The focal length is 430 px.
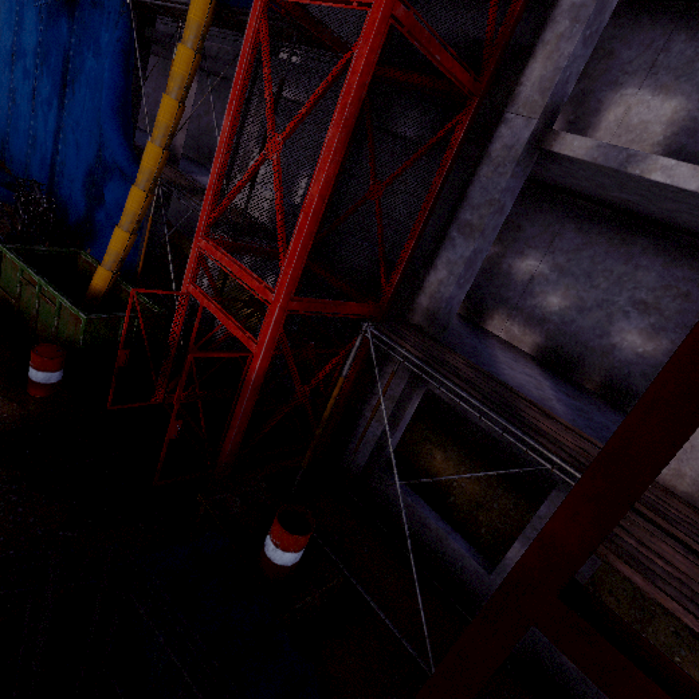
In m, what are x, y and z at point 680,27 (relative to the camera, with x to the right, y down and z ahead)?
(6.77, -6.55, 8.86)

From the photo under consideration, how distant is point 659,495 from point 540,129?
566cm

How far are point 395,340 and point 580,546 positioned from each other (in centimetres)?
415

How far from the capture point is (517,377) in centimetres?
842

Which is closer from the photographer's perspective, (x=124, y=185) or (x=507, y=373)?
(x=507, y=373)

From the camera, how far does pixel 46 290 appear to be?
30.1 ft

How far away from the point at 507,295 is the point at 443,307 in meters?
4.19

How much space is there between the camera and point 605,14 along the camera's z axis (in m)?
6.52

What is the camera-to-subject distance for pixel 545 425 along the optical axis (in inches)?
227

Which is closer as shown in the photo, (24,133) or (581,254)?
(581,254)

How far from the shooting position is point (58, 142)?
1638cm

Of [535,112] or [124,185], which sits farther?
[124,185]

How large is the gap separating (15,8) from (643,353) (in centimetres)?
2812

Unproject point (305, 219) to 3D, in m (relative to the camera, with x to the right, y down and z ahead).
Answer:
(-0.62, -1.82, 6.09)

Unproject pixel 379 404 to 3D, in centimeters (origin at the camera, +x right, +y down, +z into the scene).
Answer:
(61, 112, 864)

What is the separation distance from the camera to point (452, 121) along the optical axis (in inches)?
293

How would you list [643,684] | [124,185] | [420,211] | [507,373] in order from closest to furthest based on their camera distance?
1. [643,684]
2. [420,211]
3. [507,373]
4. [124,185]

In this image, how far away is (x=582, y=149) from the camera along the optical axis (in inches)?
260

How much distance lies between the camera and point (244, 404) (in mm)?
7143

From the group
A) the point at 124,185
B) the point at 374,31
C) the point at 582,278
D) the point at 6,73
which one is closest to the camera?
the point at 374,31

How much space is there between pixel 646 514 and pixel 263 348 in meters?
5.36

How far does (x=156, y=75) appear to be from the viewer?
2366 centimetres

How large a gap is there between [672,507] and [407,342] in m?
3.94
